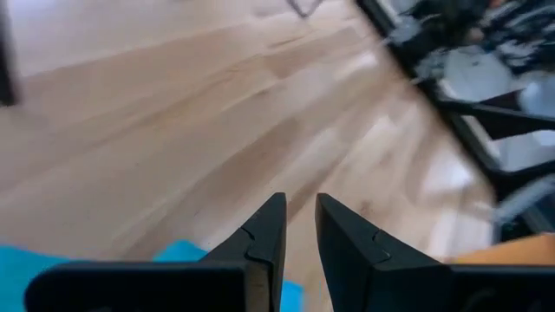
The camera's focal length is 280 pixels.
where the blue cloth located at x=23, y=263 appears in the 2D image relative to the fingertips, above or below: below
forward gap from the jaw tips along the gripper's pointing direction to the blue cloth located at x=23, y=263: 1.5 in
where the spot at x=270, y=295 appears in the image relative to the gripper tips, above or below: below
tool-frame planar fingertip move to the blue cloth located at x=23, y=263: left 6.4 in, down 2.4 in
